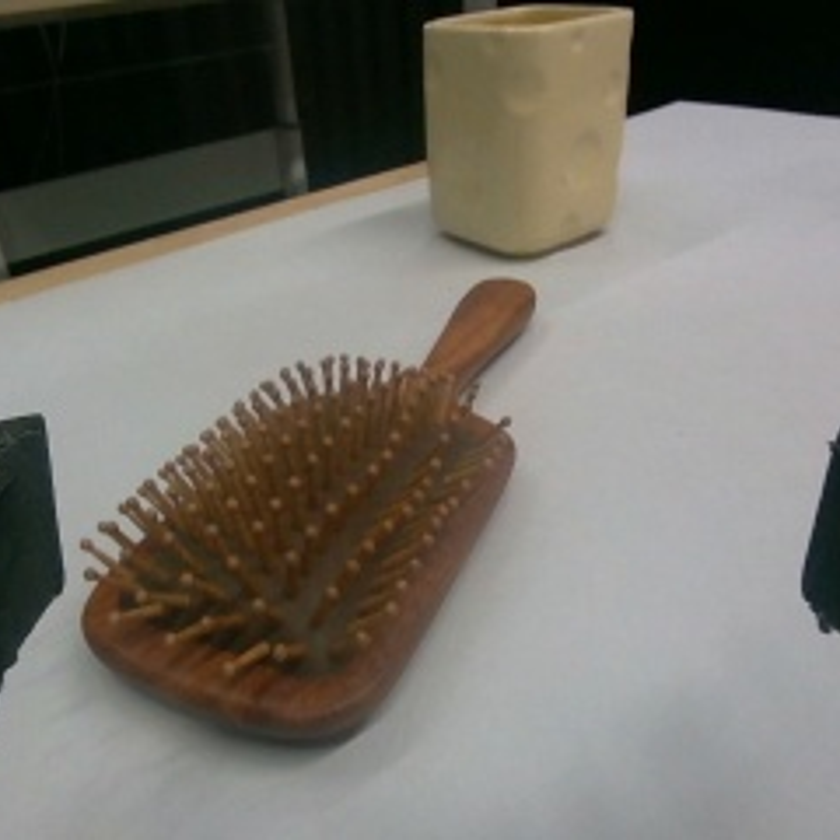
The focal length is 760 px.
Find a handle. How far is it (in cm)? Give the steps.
Pixel: (491, 313)
Endpoints: (459, 308), (503, 353)
Size in the image = sqrt((503 - 459)^2 + (353 - 308)^2) = 63 px
True size ≈ 2.7 cm
Distance from the camera = focal length * true size / size in the image = 760 * 2.7 / 63 = 32.6 cm
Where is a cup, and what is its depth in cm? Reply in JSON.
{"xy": [526, 61], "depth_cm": 34.4}
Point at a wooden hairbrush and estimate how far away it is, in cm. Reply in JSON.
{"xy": [281, 621], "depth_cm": 16.7}
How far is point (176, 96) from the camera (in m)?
1.735
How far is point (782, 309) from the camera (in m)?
0.328
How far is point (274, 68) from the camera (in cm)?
184.4
